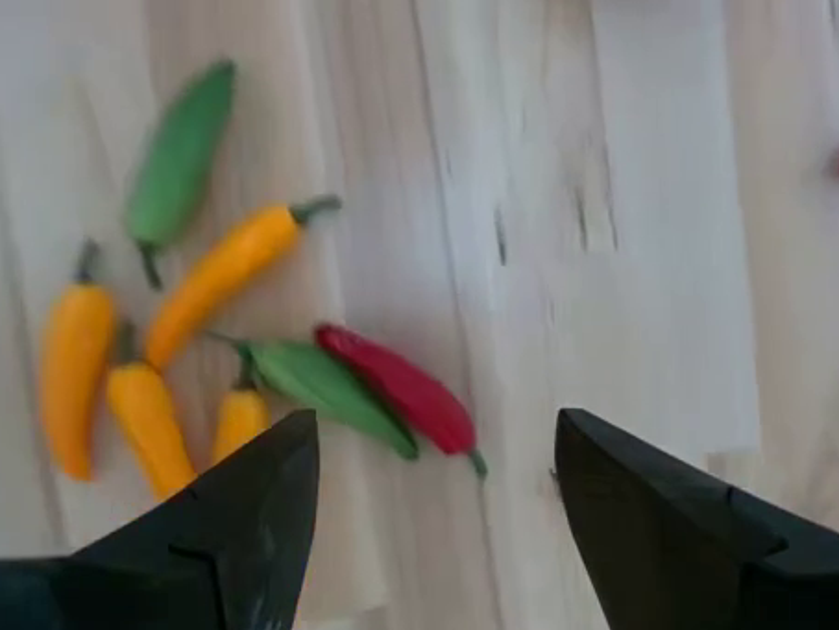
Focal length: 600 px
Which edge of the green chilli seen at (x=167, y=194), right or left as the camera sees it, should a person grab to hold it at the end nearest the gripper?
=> right
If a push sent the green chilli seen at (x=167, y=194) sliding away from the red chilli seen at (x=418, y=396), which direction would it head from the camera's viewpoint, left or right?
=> left
